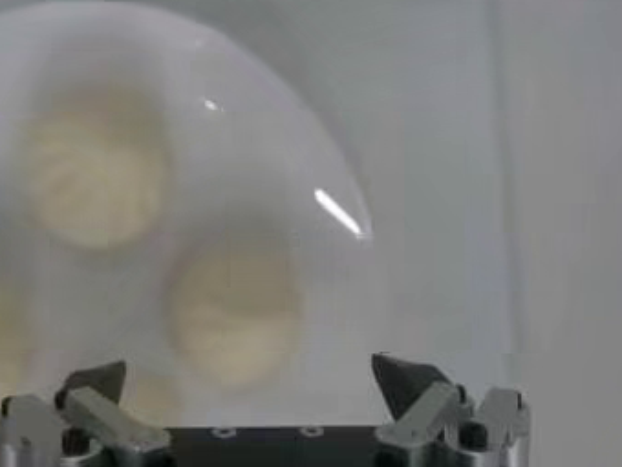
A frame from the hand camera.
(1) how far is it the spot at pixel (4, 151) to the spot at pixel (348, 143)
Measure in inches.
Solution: About 8 in apart.
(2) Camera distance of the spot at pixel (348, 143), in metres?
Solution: Depth: 0.40 m.
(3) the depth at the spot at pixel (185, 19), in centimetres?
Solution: Estimated at 32 cm.
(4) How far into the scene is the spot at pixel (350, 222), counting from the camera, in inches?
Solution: 15 in from the camera.
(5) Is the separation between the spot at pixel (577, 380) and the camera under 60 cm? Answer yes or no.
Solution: Yes
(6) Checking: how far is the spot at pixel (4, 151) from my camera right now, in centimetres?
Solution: The spot at pixel (4, 151) sits about 27 cm away.
